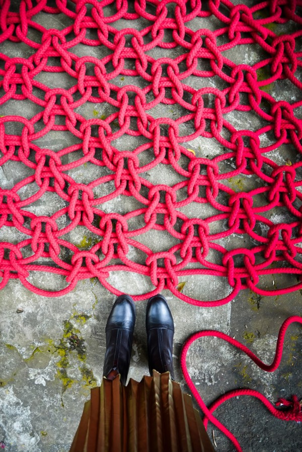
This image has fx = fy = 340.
Q: How wide is the black leather shoe seen at x=120, y=338, for grasping purposes? [m]
A: Roughly 0.078 meters
Q: What does the pair of black shoes seen at x=126, y=335 measure across? [m]
A: Roughly 0.241 meters
Q: Please tell me how long the black leather shoe seen at x=120, y=338 is. [m]
A: Roughly 0.251 meters
